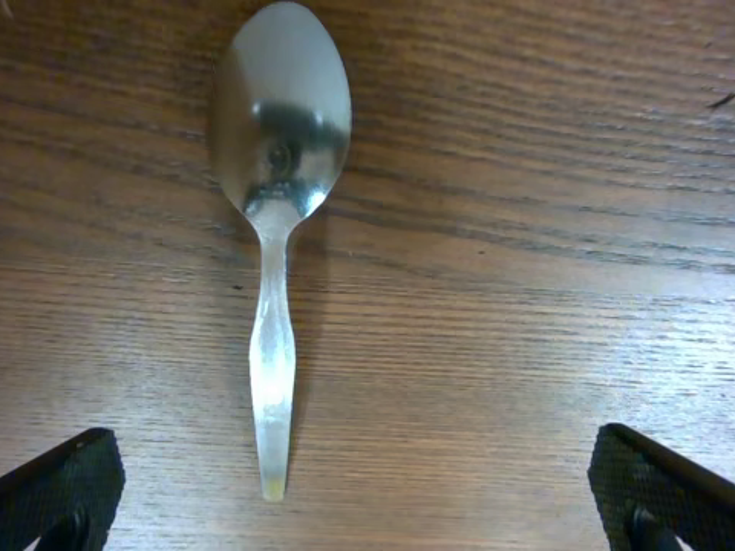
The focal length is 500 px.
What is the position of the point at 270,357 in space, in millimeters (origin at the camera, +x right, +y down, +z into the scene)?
(-23, 19, 116)

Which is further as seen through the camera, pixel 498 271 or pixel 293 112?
pixel 498 271

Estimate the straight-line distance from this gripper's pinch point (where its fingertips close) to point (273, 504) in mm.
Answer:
80

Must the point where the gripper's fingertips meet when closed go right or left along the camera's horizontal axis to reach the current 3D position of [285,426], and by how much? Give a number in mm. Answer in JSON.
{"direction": "left", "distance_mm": 20}

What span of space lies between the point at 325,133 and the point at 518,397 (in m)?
0.090

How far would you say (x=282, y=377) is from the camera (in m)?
0.121

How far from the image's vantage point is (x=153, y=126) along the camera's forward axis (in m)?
0.105

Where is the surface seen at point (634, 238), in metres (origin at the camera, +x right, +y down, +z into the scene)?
(0.063, -0.009, 0.117)

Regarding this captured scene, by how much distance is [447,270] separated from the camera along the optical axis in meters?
0.121

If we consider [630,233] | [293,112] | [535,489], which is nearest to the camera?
[293,112]

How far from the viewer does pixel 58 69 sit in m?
0.100

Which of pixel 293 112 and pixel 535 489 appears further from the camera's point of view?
pixel 535 489

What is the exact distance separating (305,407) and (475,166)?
0.263 feet

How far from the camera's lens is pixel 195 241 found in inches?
4.60

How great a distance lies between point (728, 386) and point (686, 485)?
8.8 centimetres

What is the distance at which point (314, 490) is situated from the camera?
0.510ft

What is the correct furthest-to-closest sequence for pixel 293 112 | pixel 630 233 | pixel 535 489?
pixel 535 489
pixel 630 233
pixel 293 112

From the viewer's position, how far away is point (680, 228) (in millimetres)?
117

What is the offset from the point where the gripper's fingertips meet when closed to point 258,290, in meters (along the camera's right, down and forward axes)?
(-0.025, -0.030, 0.028)

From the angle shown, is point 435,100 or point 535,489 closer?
point 435,100

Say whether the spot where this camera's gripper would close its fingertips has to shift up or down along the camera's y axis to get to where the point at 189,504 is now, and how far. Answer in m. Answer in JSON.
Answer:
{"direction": "down", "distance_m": 0.040}

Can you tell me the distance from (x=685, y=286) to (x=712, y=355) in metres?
0.025

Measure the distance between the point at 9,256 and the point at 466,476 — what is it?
0.140m

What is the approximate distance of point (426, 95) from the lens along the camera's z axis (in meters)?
0.103

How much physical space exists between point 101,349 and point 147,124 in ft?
0.207

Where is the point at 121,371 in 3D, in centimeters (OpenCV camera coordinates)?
(-6.7, 2.6, 13.4)

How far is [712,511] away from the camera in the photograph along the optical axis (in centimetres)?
6.5
